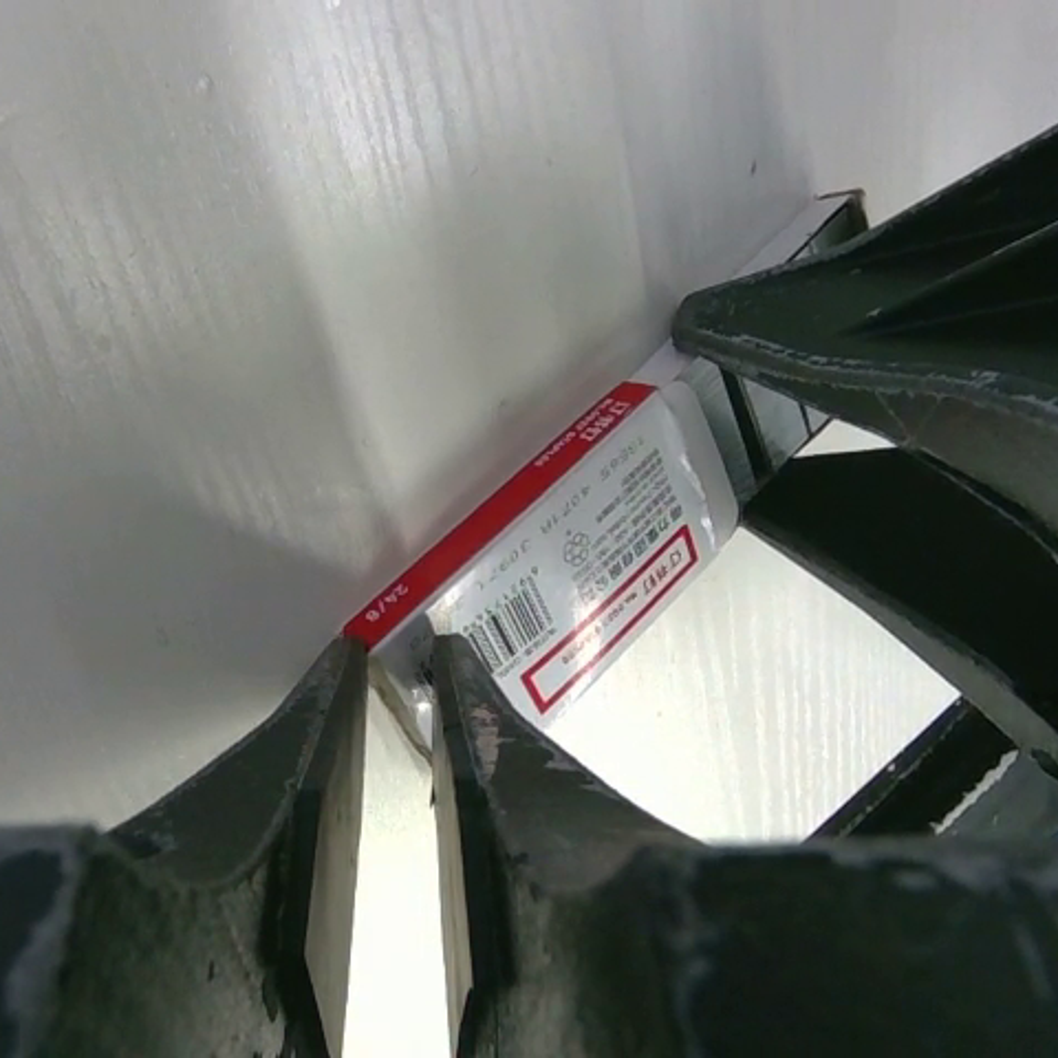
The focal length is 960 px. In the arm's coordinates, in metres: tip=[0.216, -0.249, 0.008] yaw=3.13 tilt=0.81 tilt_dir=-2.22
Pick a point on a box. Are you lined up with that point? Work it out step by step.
Box: pixel (591, 552)
Going straight down, the gripper lands at: (392, 651)
Gap right in the image: about 0.036 m
Gap up in the image: about 0.012 m
Image right, in the arm's axes = (cos(yaw), sin(yaw)) = (cos(3.13), sin(3.13)) = (-1.000, 0.012)
Image up, in the arm's axes = (-sin(yaw), cos(yaw)) = (-0.012, -1.000)
Move = gap right * image right + gap up * image up = 0.036 * (-1.000, 0.012) + 0.012 * (-0.012, -1.000) = (-0.036, -0.012) m
New position = tip + move = (0.216, -0.249) + (-0.036, -0.012) = (0.180, -0.261) m
Distance to move = sqrt((-0.036)^2 + (-0.012)^2) = 0.038 m
Lined up (within 0.02 m)? 0.038 >= 0.02, so no
